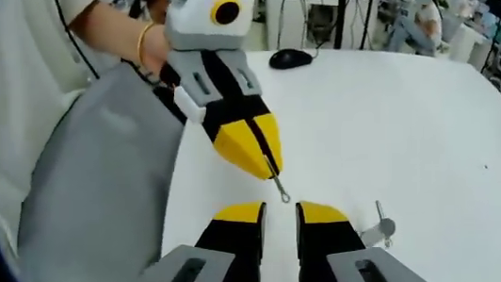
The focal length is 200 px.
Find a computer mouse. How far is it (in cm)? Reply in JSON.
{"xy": [290, 57], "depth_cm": 47.0}
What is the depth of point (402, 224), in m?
0.19
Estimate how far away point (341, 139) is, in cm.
31.1
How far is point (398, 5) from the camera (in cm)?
206.1
